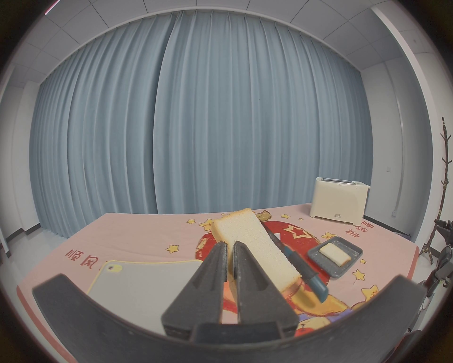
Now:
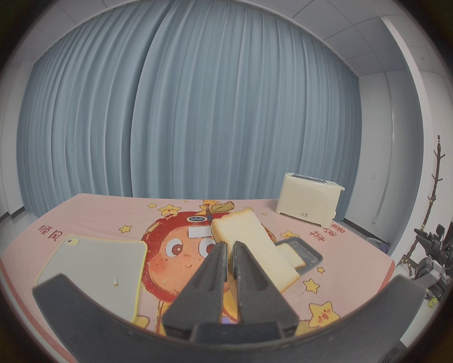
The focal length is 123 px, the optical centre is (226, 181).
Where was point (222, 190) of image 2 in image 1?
[246, 200]
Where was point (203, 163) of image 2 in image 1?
[226, 175]
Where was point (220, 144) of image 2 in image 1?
[242, 155]
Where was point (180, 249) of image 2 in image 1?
hidden
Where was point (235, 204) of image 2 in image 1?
[271, 213]
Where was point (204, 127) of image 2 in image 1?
[224, 139]
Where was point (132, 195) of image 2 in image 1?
[157, 211]
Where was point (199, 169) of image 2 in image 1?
[223, 180]
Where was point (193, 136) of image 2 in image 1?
[215, 149]
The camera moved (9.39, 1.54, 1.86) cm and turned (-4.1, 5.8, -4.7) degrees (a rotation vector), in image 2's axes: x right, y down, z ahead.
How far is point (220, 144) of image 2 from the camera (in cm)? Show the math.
Match in image 1: (242, 155)
Lens distortion: small
Corrected for the turn = (242, 155) rotated by (4.1, -5.8, 4.7) degrees = (232, 147)
Parallax in x = 232 - 220 = 12 px
Pixels from centre = 232 - 226 = 6 px
Depth = (focal length * move right - pixels from centre * move ahead) / parallax = (123 * 9.39 - 6 * 1.86) / 12 = (1154.97 - 11.16) / 12 = 1143.81 / 12 = 95.3 cm
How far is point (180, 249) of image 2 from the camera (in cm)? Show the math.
Match in image 1: hidden, so can't triangulate
Depth by eye ≈ 25.1 cm
